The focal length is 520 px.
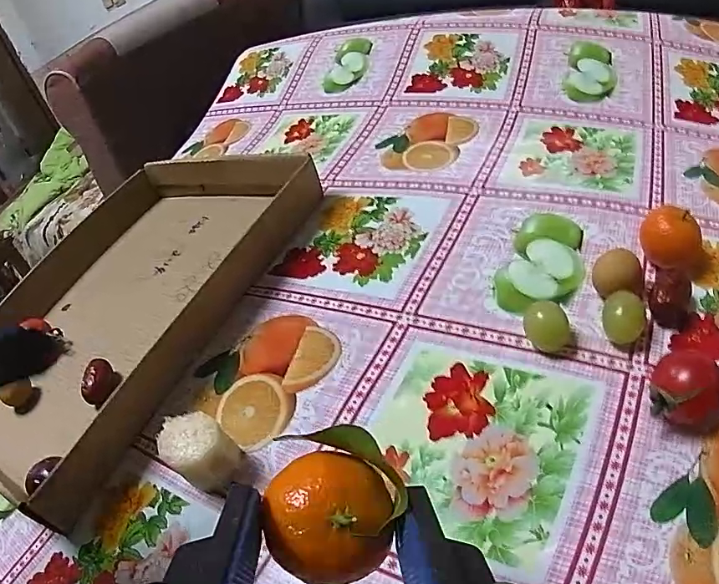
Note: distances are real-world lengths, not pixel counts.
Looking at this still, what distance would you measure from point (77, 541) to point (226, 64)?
163.0 cm

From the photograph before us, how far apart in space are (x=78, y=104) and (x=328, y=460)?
1422mm

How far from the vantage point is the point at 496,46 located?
45.4 centimetres

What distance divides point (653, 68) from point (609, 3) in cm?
89.6

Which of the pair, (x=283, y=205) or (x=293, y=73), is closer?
(x=283, y=205)

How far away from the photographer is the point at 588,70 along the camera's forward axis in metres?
0.40

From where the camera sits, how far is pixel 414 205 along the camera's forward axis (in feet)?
1.16

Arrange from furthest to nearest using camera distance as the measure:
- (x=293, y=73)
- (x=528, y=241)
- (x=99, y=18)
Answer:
(x=99, y=18), (x=293, y=73), (x=528, y=241)

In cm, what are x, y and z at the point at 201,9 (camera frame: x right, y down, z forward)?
(-47.8, -92.2, 141.2)

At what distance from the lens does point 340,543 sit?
103 millimetres

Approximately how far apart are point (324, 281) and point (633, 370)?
0.19 metres

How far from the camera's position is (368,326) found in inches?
11.05

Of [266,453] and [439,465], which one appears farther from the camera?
[266,453]

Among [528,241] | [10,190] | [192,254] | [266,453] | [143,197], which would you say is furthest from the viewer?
[10,190]

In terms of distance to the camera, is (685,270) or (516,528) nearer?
(516,528)

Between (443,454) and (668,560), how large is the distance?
10.6 cm

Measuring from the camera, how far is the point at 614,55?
0.40 m

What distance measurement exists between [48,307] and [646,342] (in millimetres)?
437

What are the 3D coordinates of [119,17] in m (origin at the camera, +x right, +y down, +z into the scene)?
(-1.194, -1.484, 2.194)

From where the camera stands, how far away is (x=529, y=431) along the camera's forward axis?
0.679 feet

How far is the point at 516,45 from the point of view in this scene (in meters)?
0.45

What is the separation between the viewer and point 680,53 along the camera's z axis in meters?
0.38

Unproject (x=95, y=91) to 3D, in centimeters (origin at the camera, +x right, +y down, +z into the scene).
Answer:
(-69.0, -56.8, 118.5)
